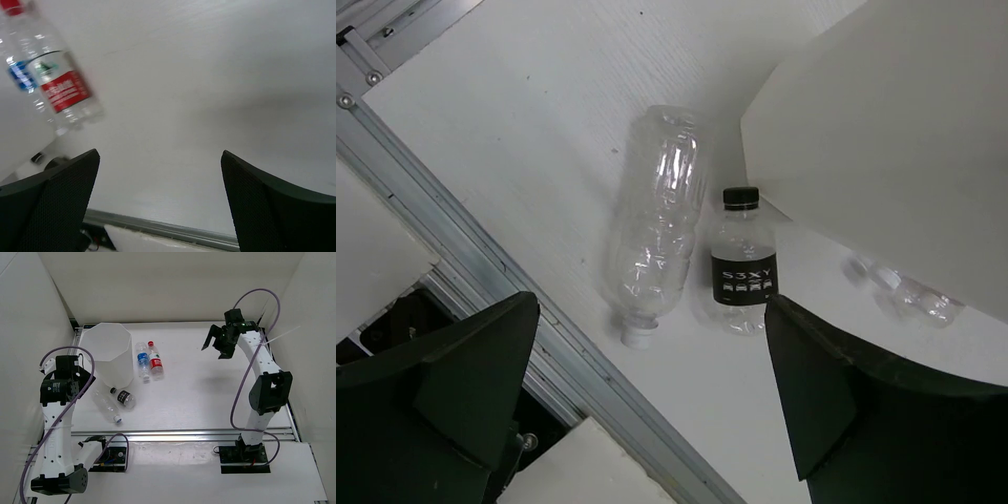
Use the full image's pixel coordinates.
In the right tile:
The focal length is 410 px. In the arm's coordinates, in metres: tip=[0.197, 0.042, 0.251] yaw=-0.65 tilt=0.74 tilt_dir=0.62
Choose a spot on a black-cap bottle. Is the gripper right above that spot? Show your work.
Black-cap bottle: at (742, 263)
Where the gripper would land: (593, 225)
Offset right in the image ≈ 0.124 m
Offset up in the image ≈ -0.030 m
Image right, in the arm's axes = (cos(yaw), sin(yaw)) = (cos(-0.65), sin(-0.65)) = (0.796, -0.605)
Image up, in the arm's axes = (-sin(yaw), cos(yaw)) = (0.605, 0.796)
Move = offset right × image right + offset up × image up = 0.124 × (0.796, -0.605) + (-0.030) × (0.605, 0.796) = (0.081, -0.099) m
Goal = tip + move = (0.197, 0.042) + (0.081, -0.099) = (0.278, -0.057) m
Length of the move = √(0.081² + (-0.099)²) = 0.128 m
Lined up (within 0.02 m)? 0.128 ≥ 0.02, so no
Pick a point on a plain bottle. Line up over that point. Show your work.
Plain bottle: at (655, 226)
Where the gripper would land: (593, 225)
Offset right in the image ≈ 0.058 m
Offset up in the image ≈ -0.002 m
Image right, in the arm's axes = (cos(yaw), sin(yaw)) = (cos(-0.65), sin(-0.65)) = (0.796, -0.605)
Image up, in the arm's axes = (-sin(yaw), cos(yaw)) = (0.605, 0.796)
Move = offset right × image right + offset up × image up = 0.058 × (0.796, -0.605) + (-0.002) × (0.605, 0.796) = (0.045, -0.037) m
Goal = tip + move = (0.197, 0.042) + (0.045, -0.037) = (0.242, 0.005) m
Length of the move = √(0.045² + (-0.037)²) = 0.058 m
Lined up already (within 0.02 m)? 0.058 ≥ 0.02, so no
